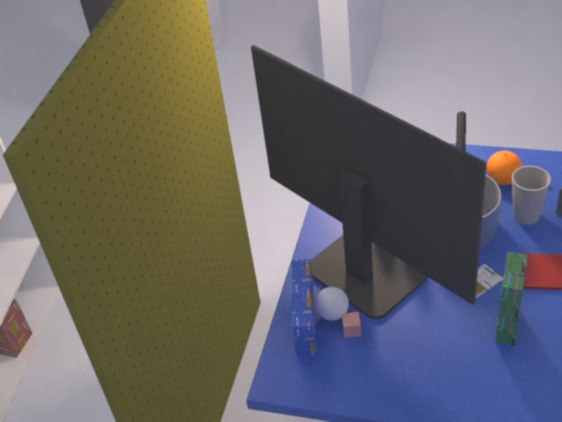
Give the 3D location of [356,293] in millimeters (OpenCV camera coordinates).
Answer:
(156, 169, 1751)

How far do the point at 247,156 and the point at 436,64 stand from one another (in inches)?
36.91

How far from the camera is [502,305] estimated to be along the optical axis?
155.9cm

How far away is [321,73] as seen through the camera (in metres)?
3.617

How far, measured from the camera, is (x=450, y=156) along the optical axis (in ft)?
4.522

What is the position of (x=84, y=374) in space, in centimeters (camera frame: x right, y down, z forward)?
(-59.7, 49.8, 258.7)

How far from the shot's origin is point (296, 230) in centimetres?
294.4

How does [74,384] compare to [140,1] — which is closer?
[140,1]

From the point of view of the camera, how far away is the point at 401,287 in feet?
5.745

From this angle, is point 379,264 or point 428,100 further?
point 428,100

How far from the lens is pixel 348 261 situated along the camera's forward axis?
1766mm

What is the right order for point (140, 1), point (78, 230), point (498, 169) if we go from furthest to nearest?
point (498, 169) > point (140, 1) > point (78, 230)

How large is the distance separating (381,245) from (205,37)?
686 millimetres

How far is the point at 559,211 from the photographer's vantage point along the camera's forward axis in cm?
185.4

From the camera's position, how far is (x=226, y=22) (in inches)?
157.50

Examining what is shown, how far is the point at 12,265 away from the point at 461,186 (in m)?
1.665

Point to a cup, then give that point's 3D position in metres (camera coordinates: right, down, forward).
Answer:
(529, 193), at (0.519, -0.036, 1.780)

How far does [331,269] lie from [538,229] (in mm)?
459
